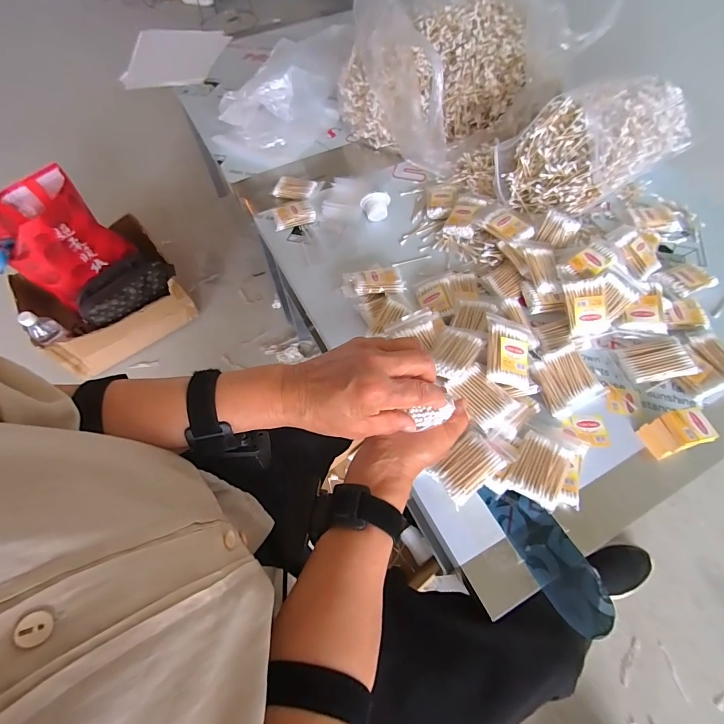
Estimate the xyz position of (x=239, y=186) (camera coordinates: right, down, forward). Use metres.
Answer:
(-0.255, -0.366, 0.791)

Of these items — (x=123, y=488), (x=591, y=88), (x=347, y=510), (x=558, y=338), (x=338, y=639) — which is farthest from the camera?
(x=591, y=88)

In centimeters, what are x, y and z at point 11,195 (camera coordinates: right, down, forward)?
(-86.7, -41.2, 93.8)

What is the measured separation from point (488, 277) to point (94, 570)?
1.893 feet

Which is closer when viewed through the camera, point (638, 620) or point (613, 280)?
point (613, 280)

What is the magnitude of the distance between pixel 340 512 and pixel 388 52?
32.57 inches

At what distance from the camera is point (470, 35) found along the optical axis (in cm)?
74.4

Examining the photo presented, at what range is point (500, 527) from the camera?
1.434ft

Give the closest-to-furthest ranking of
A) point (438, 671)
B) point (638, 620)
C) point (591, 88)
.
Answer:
point (438, 671)
point (591, 88)
point (638, 620)

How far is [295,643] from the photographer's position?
0.797 ft

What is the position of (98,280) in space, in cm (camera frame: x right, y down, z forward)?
(-70.5, -21.9, 101.4)

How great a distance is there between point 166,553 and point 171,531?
0.016m

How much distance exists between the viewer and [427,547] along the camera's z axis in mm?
808

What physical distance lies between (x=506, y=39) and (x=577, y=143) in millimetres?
340

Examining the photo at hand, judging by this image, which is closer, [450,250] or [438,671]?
[438,671]

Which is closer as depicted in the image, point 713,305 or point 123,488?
point 123,488

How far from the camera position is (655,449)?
0.469 metres

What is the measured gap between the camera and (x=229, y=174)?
0.797 m

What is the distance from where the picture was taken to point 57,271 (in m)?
0.947

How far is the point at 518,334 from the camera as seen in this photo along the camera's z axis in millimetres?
485

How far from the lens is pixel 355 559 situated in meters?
0.276

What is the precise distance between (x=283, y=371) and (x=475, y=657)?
1.105 ft

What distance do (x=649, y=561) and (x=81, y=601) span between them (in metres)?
0.986
